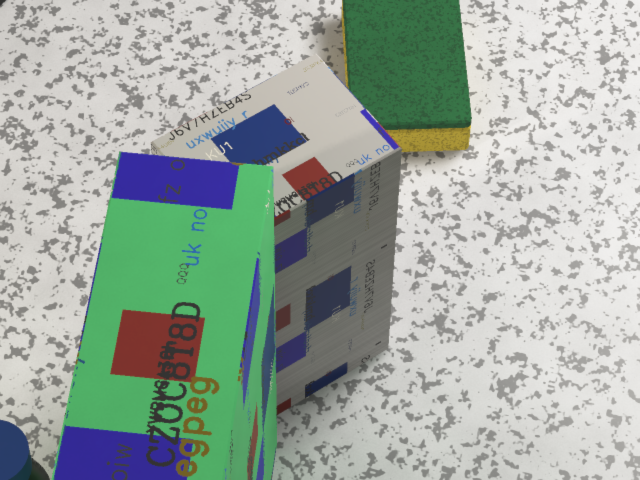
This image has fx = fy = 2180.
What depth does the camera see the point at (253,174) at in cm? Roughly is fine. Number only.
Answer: 84
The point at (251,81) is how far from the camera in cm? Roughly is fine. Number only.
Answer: 115
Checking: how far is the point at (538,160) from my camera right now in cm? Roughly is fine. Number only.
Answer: 112
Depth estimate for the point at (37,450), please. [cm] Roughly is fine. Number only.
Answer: 102
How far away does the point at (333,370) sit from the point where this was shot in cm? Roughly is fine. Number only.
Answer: 104
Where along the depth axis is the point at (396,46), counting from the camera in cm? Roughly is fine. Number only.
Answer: 113
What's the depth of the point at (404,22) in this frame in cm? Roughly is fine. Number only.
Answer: 114
